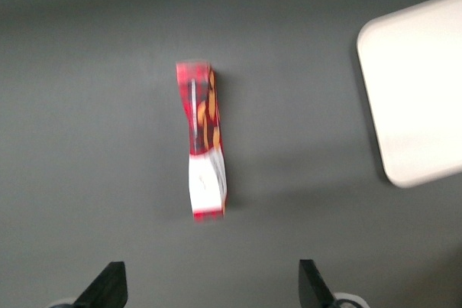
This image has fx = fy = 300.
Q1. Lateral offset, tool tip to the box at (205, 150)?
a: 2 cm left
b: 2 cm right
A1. a

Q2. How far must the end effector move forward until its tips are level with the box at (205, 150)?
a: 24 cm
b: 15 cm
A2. a

